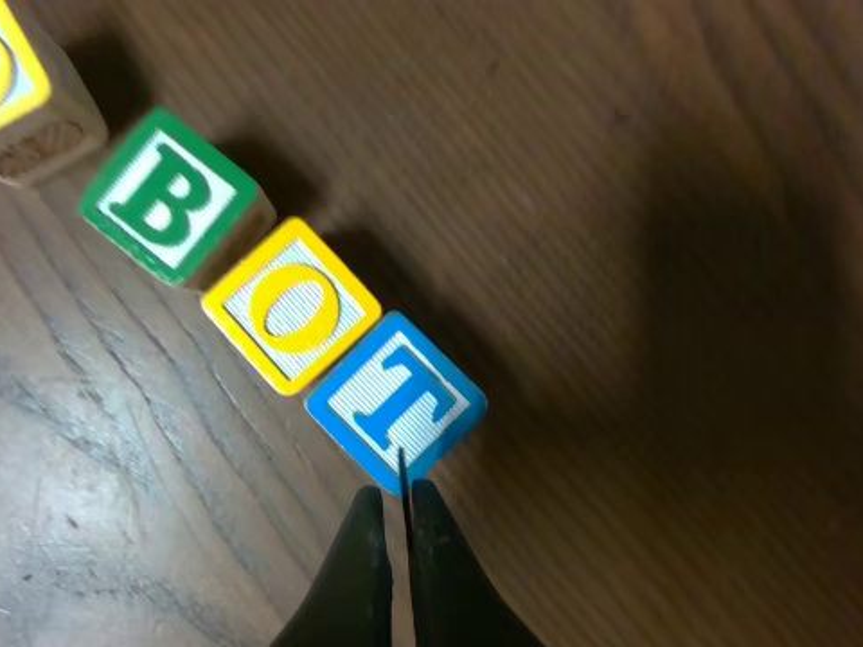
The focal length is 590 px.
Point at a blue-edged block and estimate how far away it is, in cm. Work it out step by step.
Pixel: (394, 401)
Edge pixels: (348, 452), (444, 355)
Apparent size = sqrt((444 - 348)**2 + (452 - 355)**2) = 136 px
Physical size ~ 2.7 cm
Depth = focal length * physical size / apparent size = 590 * 2.7 / 136 = 11.7 cm
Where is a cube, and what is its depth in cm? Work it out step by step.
Pixel: (178, 207)
Edge pixels: (135, 258), (221, 155)
Apparent size = sqrt((221 - 135)**2 + (258 - 155)**2) = 134 px
Physical size ~ 3.0 cm
Depth = focal length * physical size / apparent size = 590 * 3.0 / 134 = 13.2 cm
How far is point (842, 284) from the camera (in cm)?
16.2
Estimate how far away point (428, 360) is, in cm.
11.6
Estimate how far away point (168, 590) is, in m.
0.154
